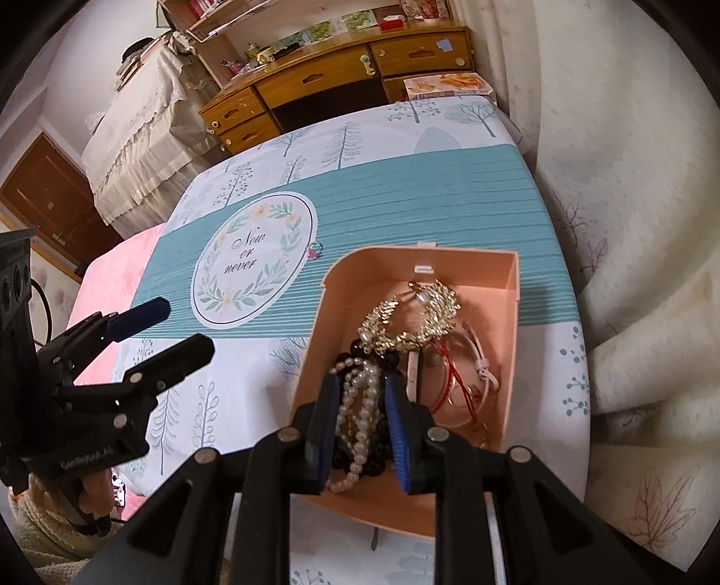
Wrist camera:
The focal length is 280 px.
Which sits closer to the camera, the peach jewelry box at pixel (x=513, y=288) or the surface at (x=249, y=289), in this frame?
the peach jewelry box at pixel (x=513, y=288)
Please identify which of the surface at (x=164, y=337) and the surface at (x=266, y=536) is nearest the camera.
the surface at (x=266, y=536)
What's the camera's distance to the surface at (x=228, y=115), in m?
0.907 m
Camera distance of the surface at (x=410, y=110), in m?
0.353 m
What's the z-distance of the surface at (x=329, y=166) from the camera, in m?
0.342 m
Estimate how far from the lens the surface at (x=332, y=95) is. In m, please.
0.836 m
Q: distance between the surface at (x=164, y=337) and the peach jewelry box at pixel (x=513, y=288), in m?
0.410 m
